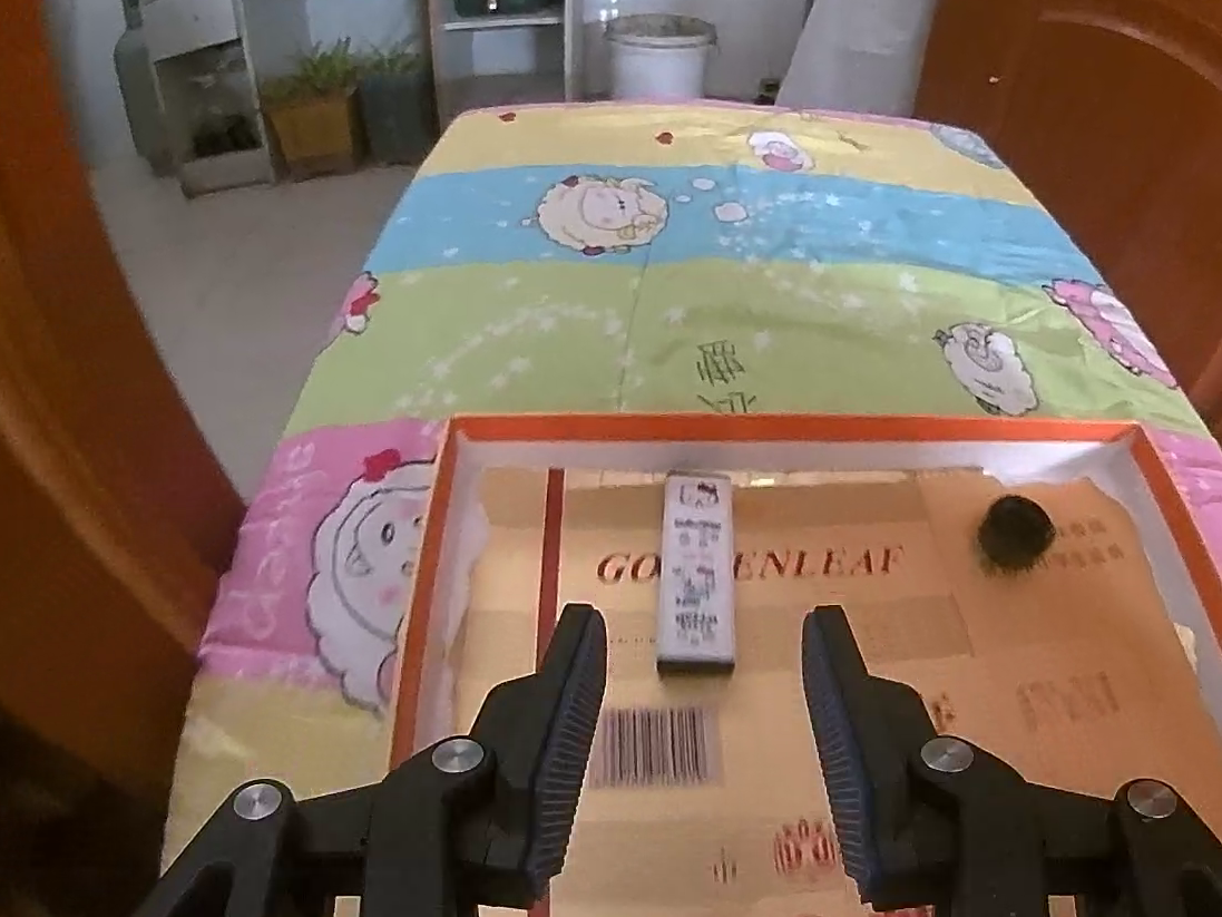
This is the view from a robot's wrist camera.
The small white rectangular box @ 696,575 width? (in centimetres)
2.6 centimetres or so.
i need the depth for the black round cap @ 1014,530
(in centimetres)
Its depth is about 25.7 centimetres.
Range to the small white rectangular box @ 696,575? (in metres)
The small white rectangular box @ 696,575 sits about 0.232 metres away.
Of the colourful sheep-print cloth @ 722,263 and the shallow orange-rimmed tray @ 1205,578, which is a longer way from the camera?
It would be the colourful sheep-print cloth.
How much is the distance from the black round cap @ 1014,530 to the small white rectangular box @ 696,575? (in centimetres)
It comes to 13.0 centimetres.
